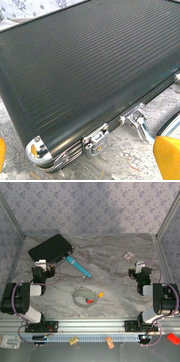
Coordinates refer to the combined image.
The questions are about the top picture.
The distance from the gripper fingertips to the black case at (86, 67) is what (inches)? Number only.
3.3
